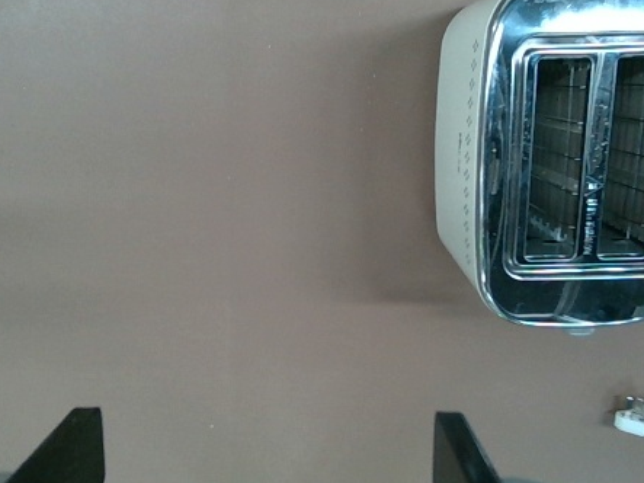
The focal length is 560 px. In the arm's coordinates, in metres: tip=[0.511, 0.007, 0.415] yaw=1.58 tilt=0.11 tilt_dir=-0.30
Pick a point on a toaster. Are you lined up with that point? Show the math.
Toaster: pixel (590, 146)
Going straight down, the gripper lands at: (309, 187)
Offset right in the picture ~ 0.199 m
Offset up in the picture ~ 0.056 m
Picture right, in the arm's axes = (cos(yaw), sin(yaw)) = (cos(1.58), sin(1.58)) = (-0.009, 1.000)
Picture up, in the arm's axes = (-sin(yaw), cos(yaw)) = (-1.000, -0.009)
Move = offset right * picture right + offset up * picture up = 0.199 * (-0.009, 1.000) + 0.056 * (-1.000, -0.009) = (-0.058, 0.198) m
Goal = tip + move = (0.511, 0.007) + (-0.058, 0.198) = (0.453, 0.205) m
Distance to move = sqrt((-0.058)**2 + 0.198**2) = 0.206 m
Lined up (within 0.02 m)? 0.206 >= 0.02, so no
